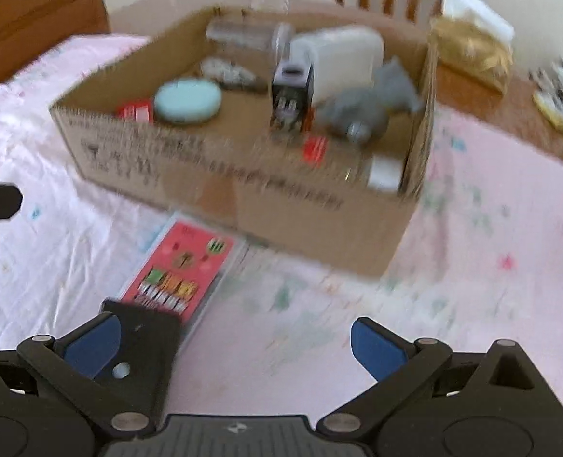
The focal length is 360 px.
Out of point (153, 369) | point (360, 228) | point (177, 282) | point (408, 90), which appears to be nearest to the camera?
point (153, 369)

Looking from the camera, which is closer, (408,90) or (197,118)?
(408,90)

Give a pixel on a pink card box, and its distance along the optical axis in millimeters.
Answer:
[182, 271], 211 millimeters

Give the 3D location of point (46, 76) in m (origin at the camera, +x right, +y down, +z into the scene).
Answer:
(-0.320, -0.216, 0.389)

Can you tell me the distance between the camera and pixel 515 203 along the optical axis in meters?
0.276

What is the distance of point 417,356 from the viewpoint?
0.083 meters

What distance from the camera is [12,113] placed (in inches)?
13.20

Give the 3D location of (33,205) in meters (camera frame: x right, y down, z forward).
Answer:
(-0.208, -0.021, 0.250)

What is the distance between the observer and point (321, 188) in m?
0.175

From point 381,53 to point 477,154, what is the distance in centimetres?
13.3

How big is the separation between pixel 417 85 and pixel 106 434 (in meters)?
0.390

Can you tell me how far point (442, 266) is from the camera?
9.16 inches

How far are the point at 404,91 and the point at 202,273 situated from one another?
0.184 m

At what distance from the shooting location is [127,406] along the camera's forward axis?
0.057 meters

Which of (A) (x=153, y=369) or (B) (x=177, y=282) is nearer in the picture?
(A) (x=153, y=369)

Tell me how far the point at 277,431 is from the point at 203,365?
0.476 ft

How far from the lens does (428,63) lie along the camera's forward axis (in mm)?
286

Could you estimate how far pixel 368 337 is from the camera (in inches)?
4.73
